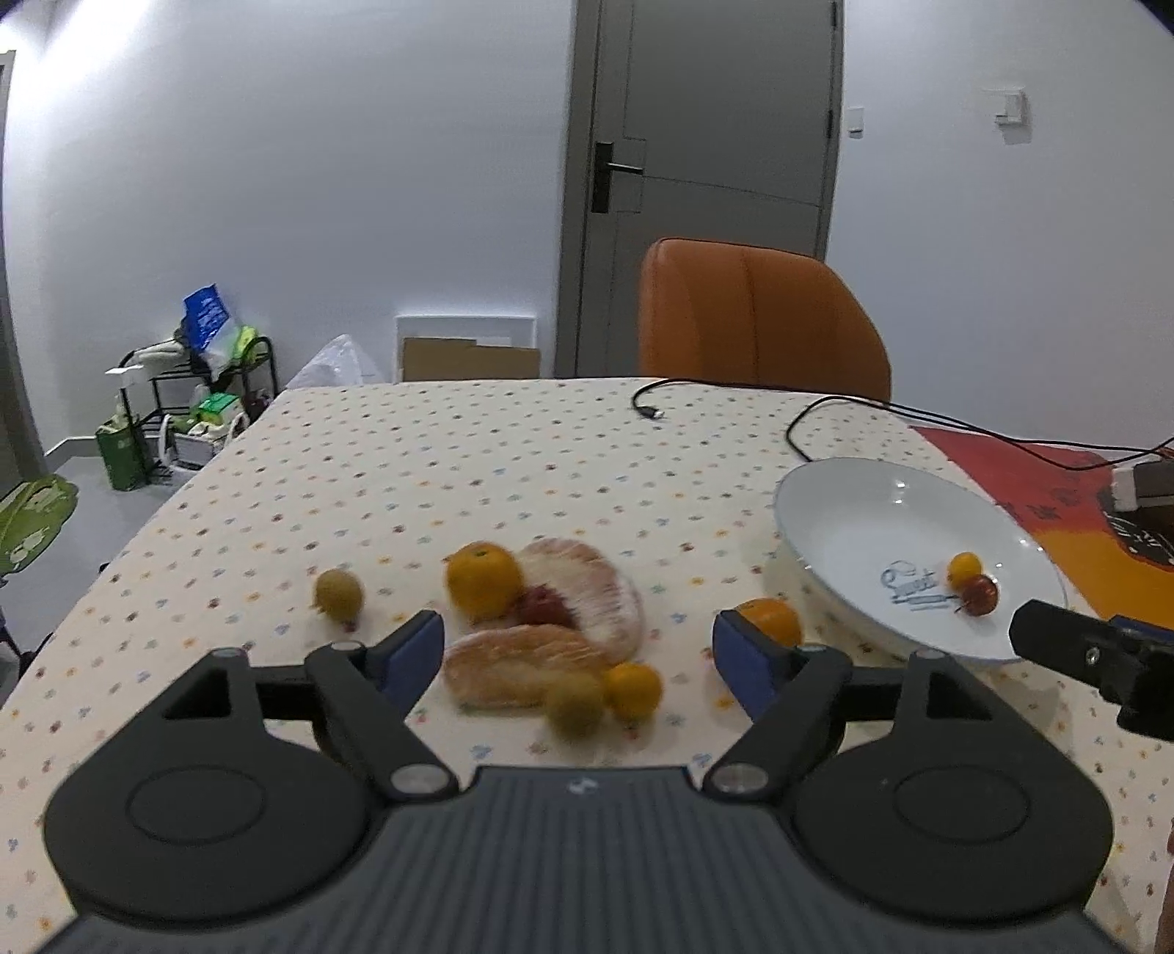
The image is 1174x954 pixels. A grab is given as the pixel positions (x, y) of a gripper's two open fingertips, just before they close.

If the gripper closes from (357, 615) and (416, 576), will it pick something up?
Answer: No

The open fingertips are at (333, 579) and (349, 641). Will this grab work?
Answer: Yes

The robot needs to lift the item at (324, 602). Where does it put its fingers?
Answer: [[311, 628], [372, 588]]

